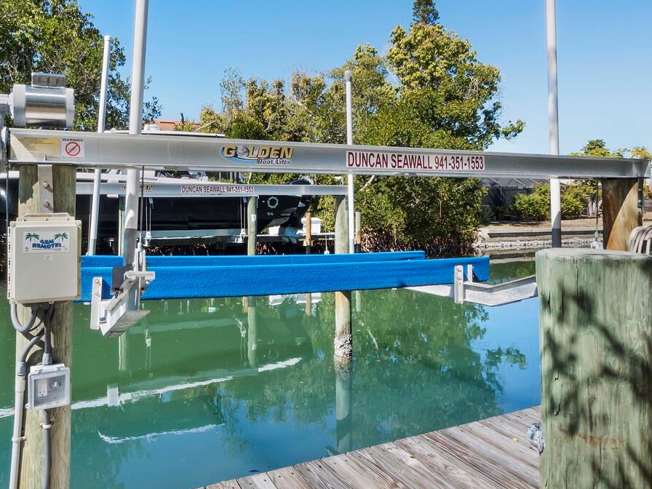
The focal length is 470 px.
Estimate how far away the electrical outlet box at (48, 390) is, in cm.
186.0
